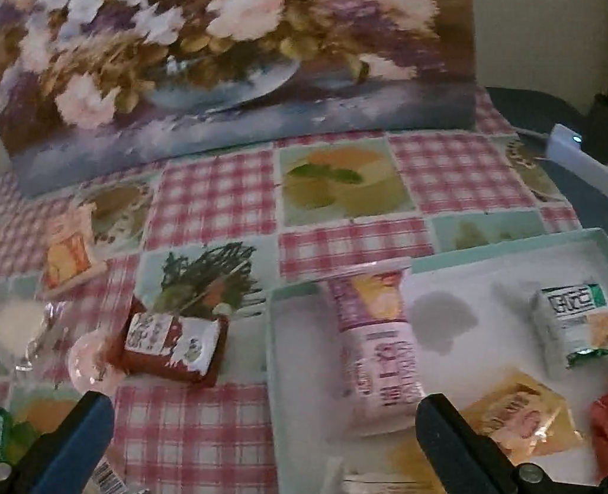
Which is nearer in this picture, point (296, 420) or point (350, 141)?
point (296, 420)

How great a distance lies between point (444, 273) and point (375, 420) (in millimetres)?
121

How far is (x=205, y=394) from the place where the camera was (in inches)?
8.66

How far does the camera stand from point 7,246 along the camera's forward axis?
0.347m

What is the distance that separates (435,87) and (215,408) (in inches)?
14.93

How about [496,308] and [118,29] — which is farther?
[118,29]

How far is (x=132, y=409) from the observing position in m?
0.214

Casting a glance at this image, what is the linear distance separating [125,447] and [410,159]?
356 mm

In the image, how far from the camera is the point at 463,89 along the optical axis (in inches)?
14.21

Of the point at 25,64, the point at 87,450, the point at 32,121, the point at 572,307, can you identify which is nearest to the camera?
the point at 87,450

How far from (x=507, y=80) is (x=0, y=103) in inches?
28.04

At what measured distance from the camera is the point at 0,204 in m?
0.420

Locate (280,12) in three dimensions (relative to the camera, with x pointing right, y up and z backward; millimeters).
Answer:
(-16, 239, -314)

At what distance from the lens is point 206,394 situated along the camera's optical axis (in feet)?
0.721

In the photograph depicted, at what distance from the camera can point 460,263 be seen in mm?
247

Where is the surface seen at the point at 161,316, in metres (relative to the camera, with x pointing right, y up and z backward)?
(-0.097, -0.047, -0.234)

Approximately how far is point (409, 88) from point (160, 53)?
0.879ft

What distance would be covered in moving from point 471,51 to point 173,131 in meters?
0.350

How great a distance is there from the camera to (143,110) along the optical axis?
0.363 metres

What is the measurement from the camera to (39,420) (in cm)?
20.7

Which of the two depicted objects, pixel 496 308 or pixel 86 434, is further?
pixel 496 308

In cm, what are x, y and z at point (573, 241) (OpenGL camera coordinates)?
(23.4, 1.2, -25.2)

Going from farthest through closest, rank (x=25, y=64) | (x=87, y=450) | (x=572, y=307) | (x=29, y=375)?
(x=25, y=64), (x=29, y=375), (x=572, y=307), (x=87, y=450)
